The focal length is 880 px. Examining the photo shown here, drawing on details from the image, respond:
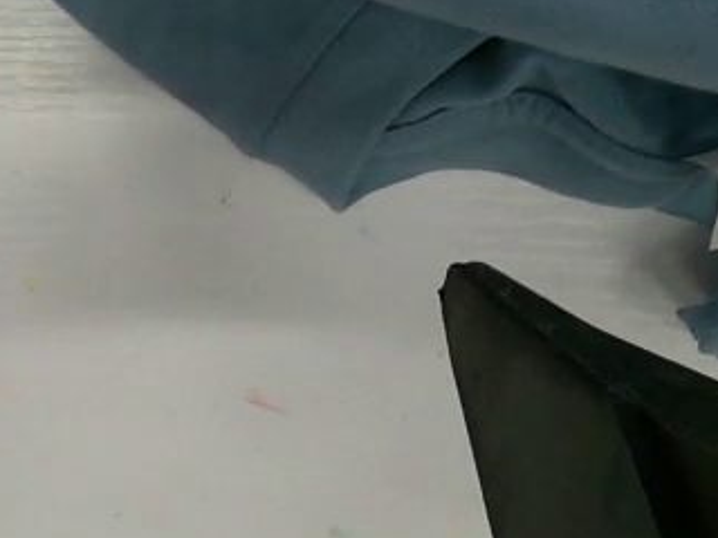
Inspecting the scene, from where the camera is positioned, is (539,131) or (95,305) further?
(95,305)

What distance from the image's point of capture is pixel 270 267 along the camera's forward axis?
8.70 inches

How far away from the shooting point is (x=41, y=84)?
19.0cm

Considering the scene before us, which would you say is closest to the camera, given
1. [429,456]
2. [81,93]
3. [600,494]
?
[600,494]

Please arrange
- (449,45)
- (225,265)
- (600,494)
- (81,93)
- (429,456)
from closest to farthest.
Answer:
(600,494)
(449,45)
(81,93)
(225,265)
(429,456)

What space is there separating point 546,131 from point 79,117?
0.103 metres

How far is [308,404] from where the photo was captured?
24.6cm

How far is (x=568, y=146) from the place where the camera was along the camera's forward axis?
7.01 inches

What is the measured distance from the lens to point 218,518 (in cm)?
26.8

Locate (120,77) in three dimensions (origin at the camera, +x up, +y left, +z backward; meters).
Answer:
(0.043, 0.054, -0.190)

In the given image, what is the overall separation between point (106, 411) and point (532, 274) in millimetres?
121

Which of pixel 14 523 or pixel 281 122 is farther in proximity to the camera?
pixel 14 523

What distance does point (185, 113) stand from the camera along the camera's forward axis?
196mm

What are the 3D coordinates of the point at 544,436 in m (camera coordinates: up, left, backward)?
(-0.019, -0.021, -0.109)

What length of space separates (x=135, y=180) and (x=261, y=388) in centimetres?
7.0

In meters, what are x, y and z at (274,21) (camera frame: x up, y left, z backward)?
(0.050, 0.017, -0.175)

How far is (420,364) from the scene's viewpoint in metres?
0.240

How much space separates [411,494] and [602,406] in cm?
18.2

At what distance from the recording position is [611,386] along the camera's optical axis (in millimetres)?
94

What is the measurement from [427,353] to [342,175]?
68 millimetres

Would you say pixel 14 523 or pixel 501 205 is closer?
pixel 501 205

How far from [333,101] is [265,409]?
10.1cm

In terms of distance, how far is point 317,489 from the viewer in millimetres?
264
